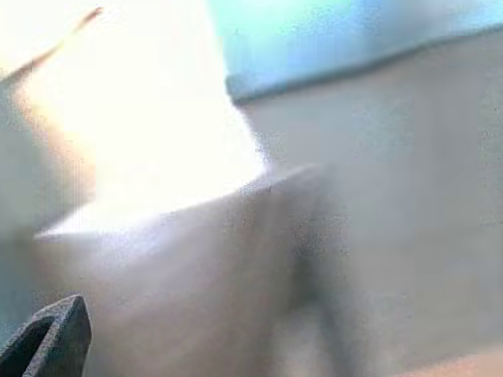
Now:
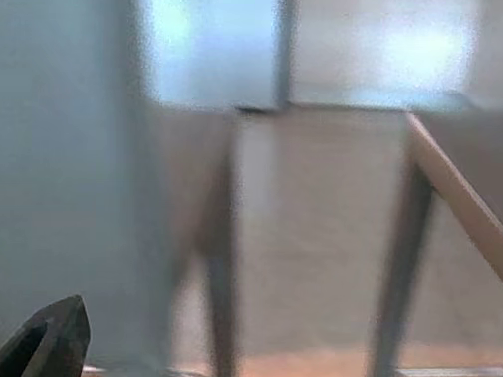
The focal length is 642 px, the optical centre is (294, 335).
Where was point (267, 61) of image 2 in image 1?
[374, 6]
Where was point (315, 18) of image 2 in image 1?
out of view
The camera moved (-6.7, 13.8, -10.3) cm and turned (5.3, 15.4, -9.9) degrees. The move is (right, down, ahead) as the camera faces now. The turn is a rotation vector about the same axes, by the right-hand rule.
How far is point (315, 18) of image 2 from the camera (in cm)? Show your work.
Match in image 1: out of view, so can't triangulate
Estimated depth ≈ 226.4 cm
